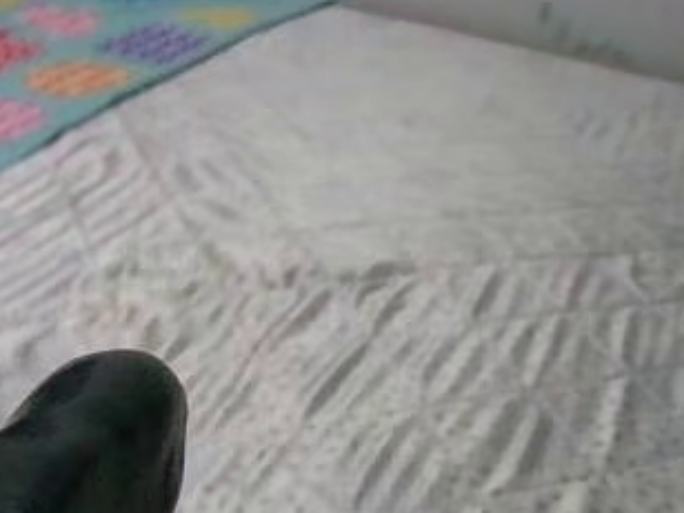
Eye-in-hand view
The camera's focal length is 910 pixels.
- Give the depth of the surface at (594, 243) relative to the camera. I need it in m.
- 0.914 m
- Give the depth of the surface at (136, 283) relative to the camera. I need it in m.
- 0.788 m
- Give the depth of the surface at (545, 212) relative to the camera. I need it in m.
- 0.966 m
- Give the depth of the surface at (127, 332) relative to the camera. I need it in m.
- 0.723 m
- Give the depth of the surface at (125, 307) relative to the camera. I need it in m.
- 0.752 m
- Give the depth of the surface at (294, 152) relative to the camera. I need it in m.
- 1.054 m
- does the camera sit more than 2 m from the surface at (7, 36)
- No
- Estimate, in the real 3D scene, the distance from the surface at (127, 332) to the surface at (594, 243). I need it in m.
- 0.472 m
